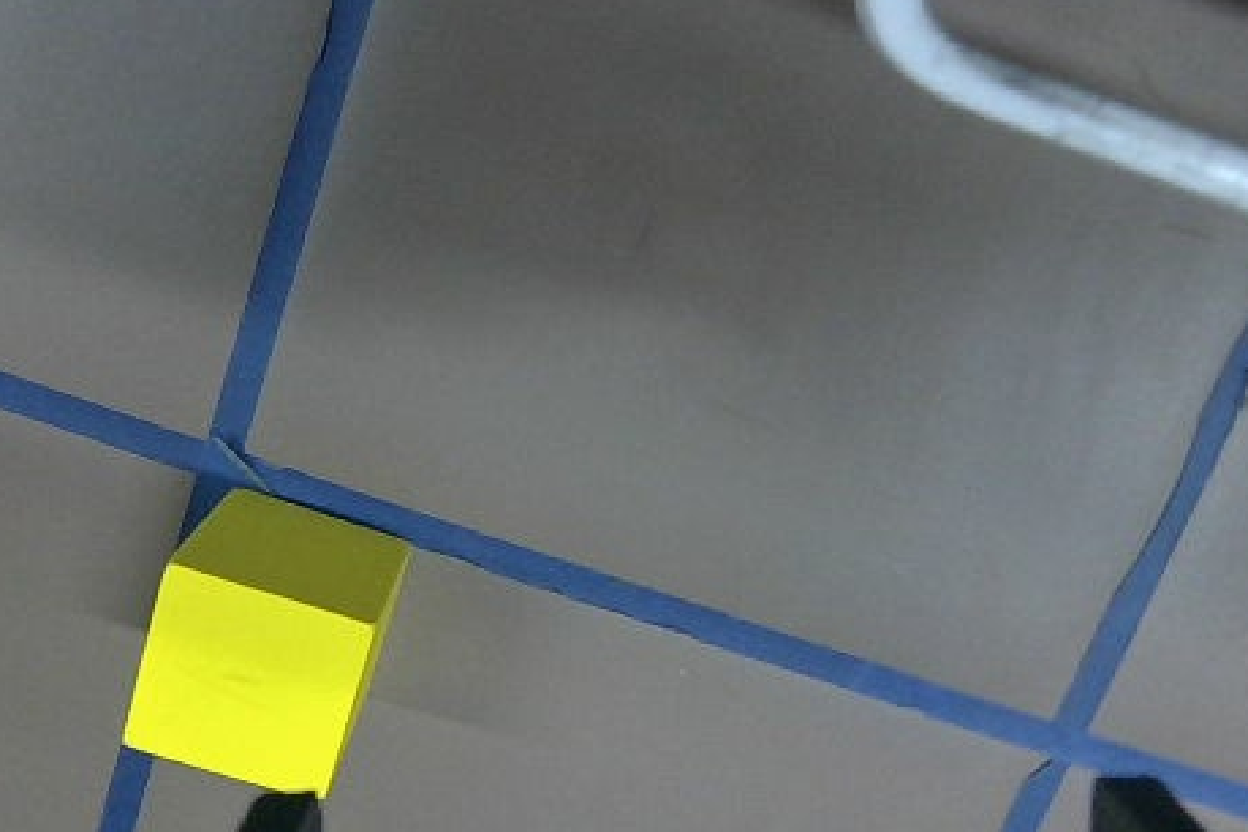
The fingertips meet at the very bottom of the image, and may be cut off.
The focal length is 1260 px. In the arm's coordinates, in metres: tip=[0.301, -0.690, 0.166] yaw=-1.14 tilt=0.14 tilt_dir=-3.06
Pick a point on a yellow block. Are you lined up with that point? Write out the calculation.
Yellow block: pixel (275, 599)
Going straight down, the gripper lands at: (680, 429)
Gap right in the image ≈ -0.092 m
Gap up in the image ≈ -0.026 m
Image right, in the arm's axes = (cos(yaw), sin(yaw)) = (cos(-1.14), sin(-1.14)) = (0.418, -0.909)
Image up, in the arm's axes = (-sin(yaw), cos(yaw)) = (0.909, 0.418)
Move = gap right × image right + gap up × image up = -0.092 × (0.418, -0.909) + (-0.026) × (0.909, 0.418) = (-0.062, 0.073) m
New position = tip + move = (0.301, -0.690) + (-0.062, 0.073) = (0.239, -0.617) m
Distance to move = √((-0.062)² + 0.073²) = 0.096 m
Lined up (within 0.02 m)? 0.096 ≥ 0.02, so no
